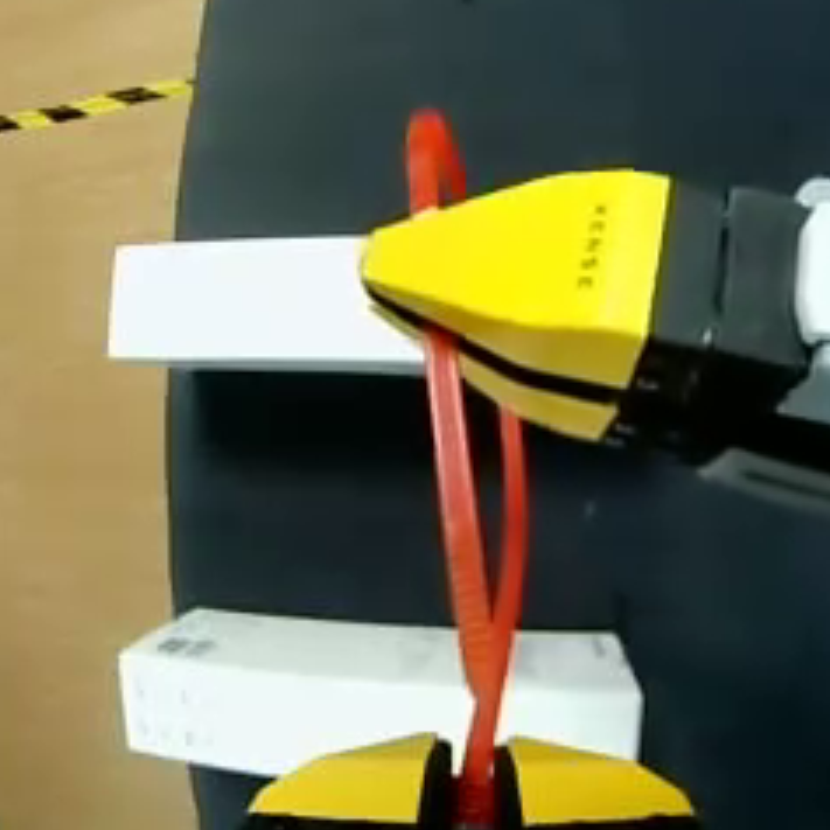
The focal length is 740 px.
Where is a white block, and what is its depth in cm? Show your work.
Location: (243, 306)
Endpoints: (263, 370), (266, 240)
Size in the image = sqrt((266 - 263)**2 + (370 - 240)**2) = 130 px
True size ~ 6.6 cm
Distance from the camera = focal length * true size / size in the image = 740 * 6.6 / 130 = 37.6 cm
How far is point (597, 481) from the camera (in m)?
0.455
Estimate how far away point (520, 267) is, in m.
0.104
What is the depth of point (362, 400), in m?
0.465
